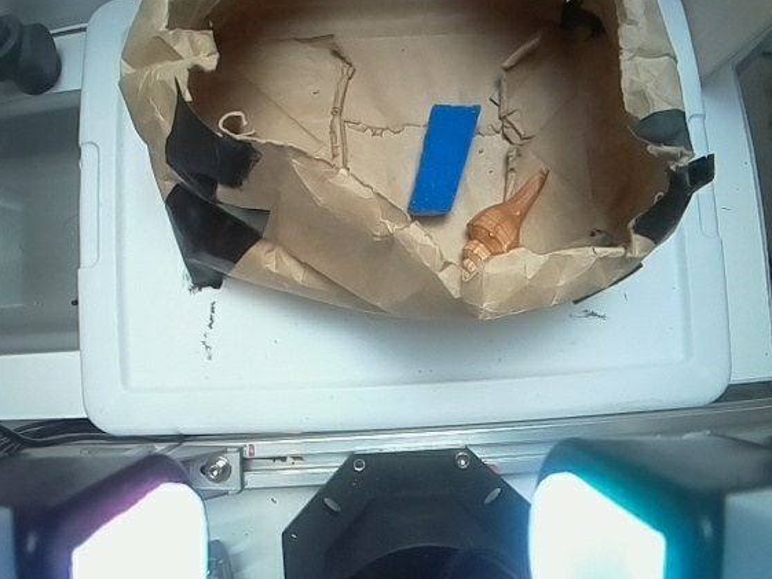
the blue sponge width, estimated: 3cm
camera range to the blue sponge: 28cm
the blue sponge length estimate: 7cm
